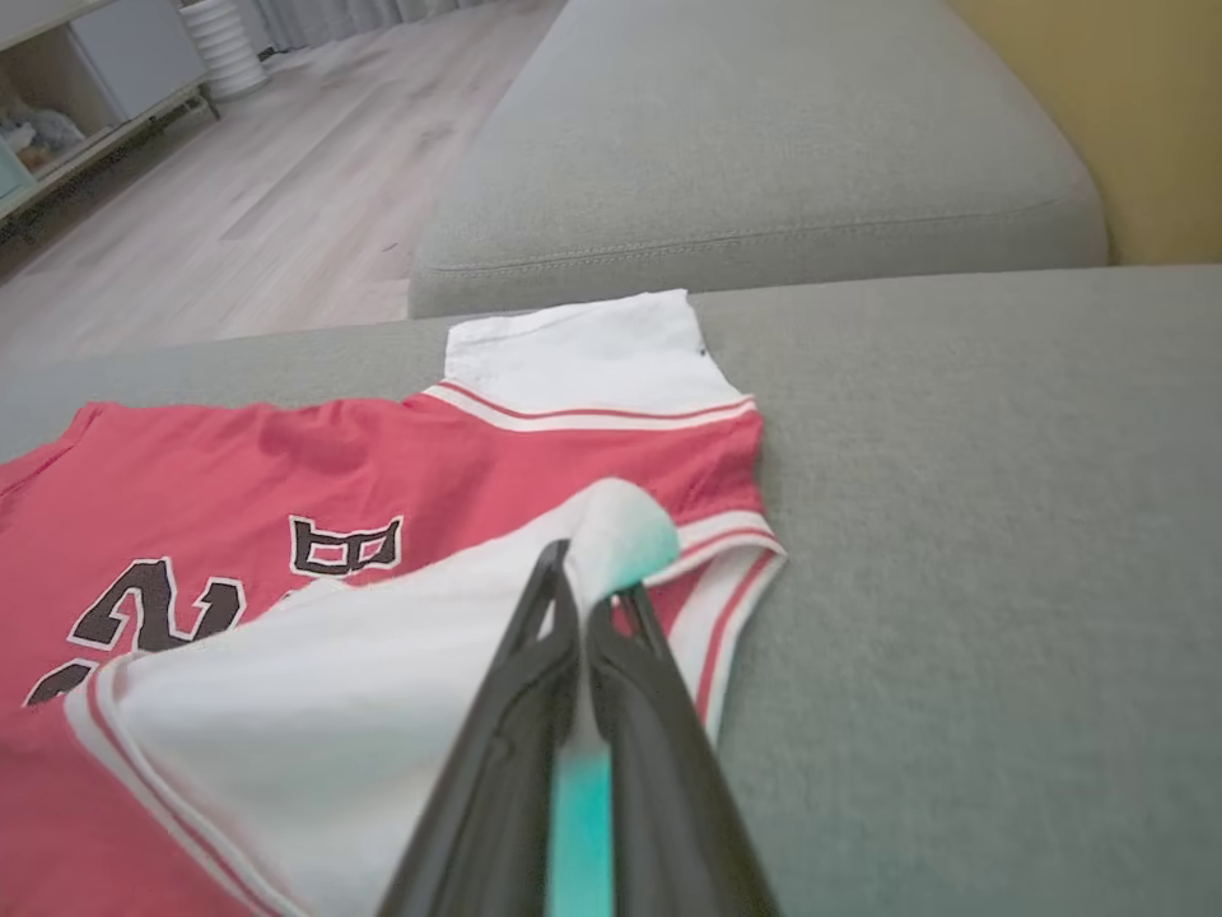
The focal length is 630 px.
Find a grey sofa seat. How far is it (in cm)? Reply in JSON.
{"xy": [736, 144], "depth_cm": 50.2}
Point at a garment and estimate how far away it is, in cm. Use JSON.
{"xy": [187, 513], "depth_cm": 29.9}
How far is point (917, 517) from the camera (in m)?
0.217
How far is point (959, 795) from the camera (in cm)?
16.3
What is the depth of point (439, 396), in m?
0.296
